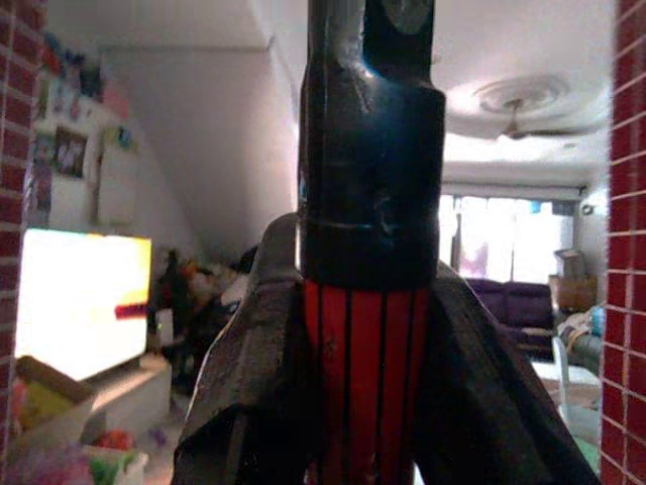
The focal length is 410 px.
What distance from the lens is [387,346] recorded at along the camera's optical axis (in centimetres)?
6.1

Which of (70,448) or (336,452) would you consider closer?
(336,452)

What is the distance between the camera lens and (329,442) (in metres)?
0.066

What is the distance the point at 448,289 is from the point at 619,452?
0.592 m

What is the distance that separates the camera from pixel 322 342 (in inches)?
2.45

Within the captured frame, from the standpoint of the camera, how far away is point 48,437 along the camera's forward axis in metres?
0.922

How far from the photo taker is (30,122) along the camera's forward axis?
0.612 metres

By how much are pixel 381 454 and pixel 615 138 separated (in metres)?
0.644

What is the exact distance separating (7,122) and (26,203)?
0.388ft

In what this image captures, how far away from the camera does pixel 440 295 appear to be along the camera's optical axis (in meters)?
0.067

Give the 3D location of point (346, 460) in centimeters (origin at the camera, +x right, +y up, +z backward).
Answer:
(0.3, -3.5, -6.7)

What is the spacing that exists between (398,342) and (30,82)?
74.3cm

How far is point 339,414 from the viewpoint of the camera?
0.210 ft

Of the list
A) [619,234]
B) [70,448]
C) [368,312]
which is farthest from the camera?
[70,448]

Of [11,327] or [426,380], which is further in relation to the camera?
[11,327]

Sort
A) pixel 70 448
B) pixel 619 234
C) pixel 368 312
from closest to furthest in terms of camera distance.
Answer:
pixel 368 312
pixel 619 234
pixel 70 448

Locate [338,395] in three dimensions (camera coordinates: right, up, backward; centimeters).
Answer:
(0.2, -2.4, -6.3)

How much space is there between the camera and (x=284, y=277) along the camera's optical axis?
0.070 m

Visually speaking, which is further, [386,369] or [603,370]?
[603,370]

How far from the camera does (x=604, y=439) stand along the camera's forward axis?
0.524 m

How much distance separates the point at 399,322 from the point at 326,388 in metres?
0.016

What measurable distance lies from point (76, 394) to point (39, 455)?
21.4 cm

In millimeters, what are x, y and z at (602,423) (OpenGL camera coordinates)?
(354, -233, -528)
